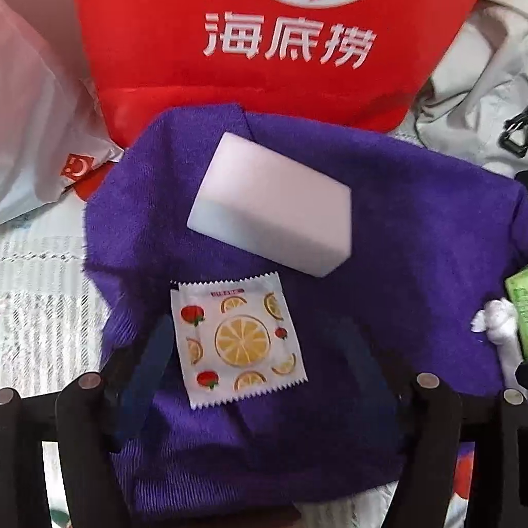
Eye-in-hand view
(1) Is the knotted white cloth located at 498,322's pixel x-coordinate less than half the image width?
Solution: No
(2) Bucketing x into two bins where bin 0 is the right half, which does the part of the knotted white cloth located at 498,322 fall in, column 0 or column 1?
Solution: Column 0
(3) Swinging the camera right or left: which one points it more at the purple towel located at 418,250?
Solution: Right
